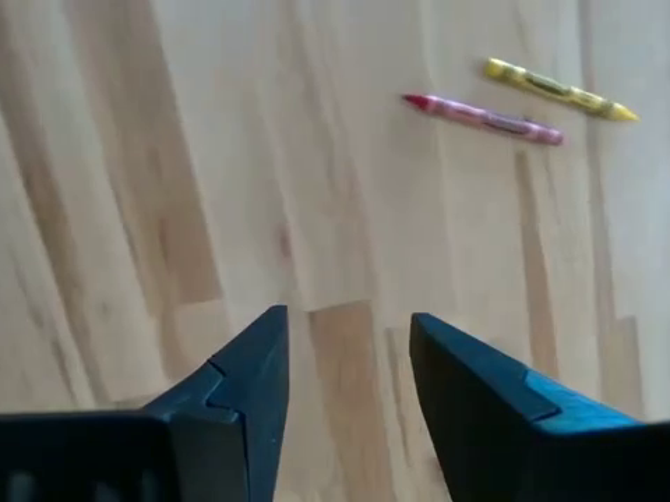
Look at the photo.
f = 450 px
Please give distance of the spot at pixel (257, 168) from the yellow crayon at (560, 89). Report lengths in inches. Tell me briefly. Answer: 6.9 inches
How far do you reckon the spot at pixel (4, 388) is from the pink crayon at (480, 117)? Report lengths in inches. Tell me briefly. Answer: roughly 12.3 inches
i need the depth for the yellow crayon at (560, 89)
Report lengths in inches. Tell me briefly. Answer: Around 10.2 inches.
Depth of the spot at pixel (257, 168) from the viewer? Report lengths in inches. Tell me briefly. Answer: Looks like 9.7 inches.
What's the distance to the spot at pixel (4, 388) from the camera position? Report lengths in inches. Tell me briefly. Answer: About 9.9 inches.
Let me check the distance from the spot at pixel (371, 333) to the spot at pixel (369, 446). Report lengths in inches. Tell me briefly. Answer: Just about 3.0 inches.
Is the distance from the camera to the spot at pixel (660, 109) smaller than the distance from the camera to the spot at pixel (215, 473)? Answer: No.
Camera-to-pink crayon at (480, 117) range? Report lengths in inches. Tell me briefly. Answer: 10.1 inches or so.
